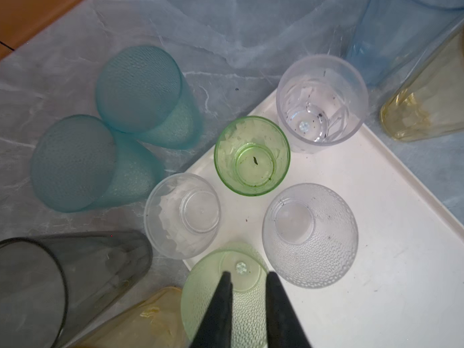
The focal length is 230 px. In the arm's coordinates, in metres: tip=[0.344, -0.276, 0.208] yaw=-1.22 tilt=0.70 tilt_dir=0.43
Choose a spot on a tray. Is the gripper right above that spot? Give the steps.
Tray: pixel (425, 299)
Going straight down, the gripper lands at: (255, 250)
Error right in the picture ≈ 0.190 m
Error up in the picture ≈ -0.063 m
Picture right, in the arm's axes = (cos(yaw), sin(yaw)) = (cos(-1.22), sin(-1.22)) = (0.344, -0.939)
Picture up, in the arm's axes = (-sin(yaw), cos(yaw)) = (0.939, 0.344)
Move = error right × picture right + error up × picture up = 0.190 × (0.344, -0.939) + (-0.063) × (0.939, 0.344) = (0.006, -0.200) m
New position = tip + move = (0.344, -0.276) + (0.006, -0.200) = (0.350, -0.476) m
Distance to move = √(0.006² + (-0.200)²) = 0.200 m
Lined up (within 0.02 m)? 0.200 ≥ 0.02, so no
